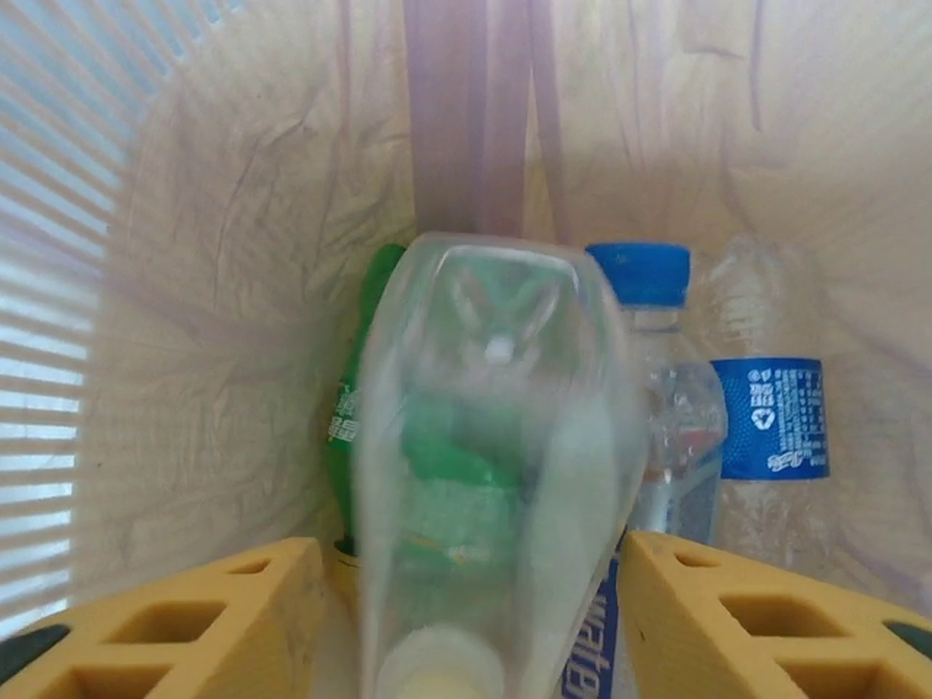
Vertically in the image, from the bottle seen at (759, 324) to the blue label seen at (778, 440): up or down? down
Quick check: is the end effector to the left of the blue label? yes
Is the gripper's fingertip position past the blue label after moving 0.2 m forward? yes
Would the gripper be moving toward the bottle if it traveled left? no
